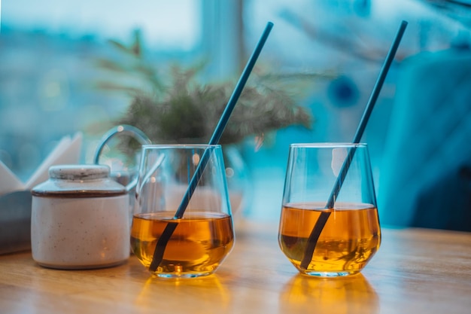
Estimate the real-world distance between the green plant foliage near 202,102 and the stemless glass near 197,217. I need it in metres. Just the number. Answer: 0.410
Do you know how wide the glass of juice near 329,209 is? I need it in metres. Just the number. Answer: 0.078
How much is the width of the speckled ceramic jar? I need it in metres. Just the number. Answer: 0.088
Estimate the stemless glass near 197,217's real width, not how big it looks in the image. I need it in metres. Just the number. Answer: 0.080
How far is the glass of juice near 329,209 from the sugar bowl lid near 79,182? I need it in metres. Just the number. Answer: 0.232
Given the green plant foliage and the black drinking straw near 352,150, return the one farther from the camera. Answer: green plant foliage
